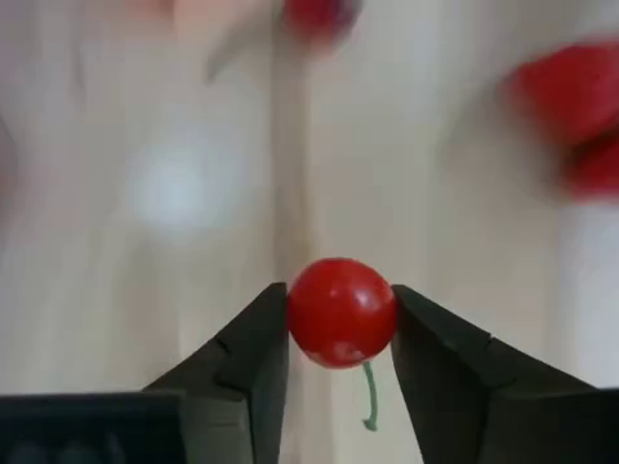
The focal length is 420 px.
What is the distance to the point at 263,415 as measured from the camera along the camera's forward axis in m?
0.07

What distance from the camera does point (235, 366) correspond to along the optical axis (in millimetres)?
65

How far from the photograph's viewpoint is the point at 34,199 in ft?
0.47

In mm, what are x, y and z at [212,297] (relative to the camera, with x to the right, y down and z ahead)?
(-35, 23, 152)

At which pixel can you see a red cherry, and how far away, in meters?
[341, 311], 0.089 meters

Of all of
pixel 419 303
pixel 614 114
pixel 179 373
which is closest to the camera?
pixel 179 373

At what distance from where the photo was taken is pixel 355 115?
15.0 centimetres

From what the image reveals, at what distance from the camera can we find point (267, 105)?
147 millimetres

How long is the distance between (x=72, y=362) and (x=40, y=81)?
3.88 inches

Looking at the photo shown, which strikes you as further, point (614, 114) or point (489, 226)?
point (489, 226)

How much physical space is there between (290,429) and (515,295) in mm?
99

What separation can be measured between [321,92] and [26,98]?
10.1 cm

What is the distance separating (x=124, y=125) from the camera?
0.14 meters

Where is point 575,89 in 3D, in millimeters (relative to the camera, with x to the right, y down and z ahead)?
(83, -44, 129)

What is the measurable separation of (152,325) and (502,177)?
0.14m

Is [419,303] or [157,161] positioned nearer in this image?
[419,303]

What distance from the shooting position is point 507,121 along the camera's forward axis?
0.15 metres

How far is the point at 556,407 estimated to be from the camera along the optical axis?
0.153ft
